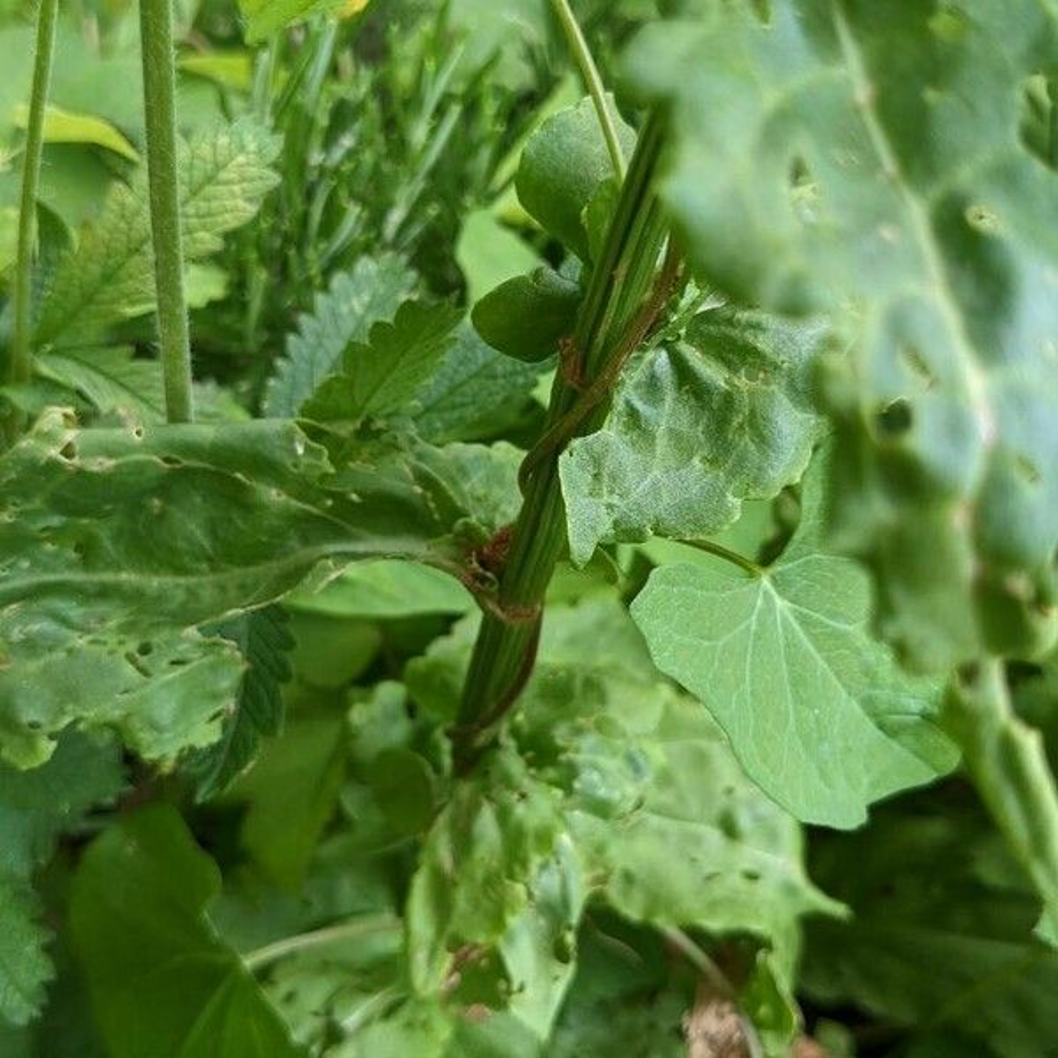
Q1. Which one is more distant from the lens: the green leaf near (797, 676) or the surface at (709, 387)?
A1. The green leaf near (797, 676) sits farther back.

Q2. Need to know if the surface at (13, 588) is further from the camera than the surface at (1018, 522). (Y/N)
A2. Y

Q3. In this picture, how far from the camera is the surface at (163, 543)?
A3. Somewhere near 14.0 inches.

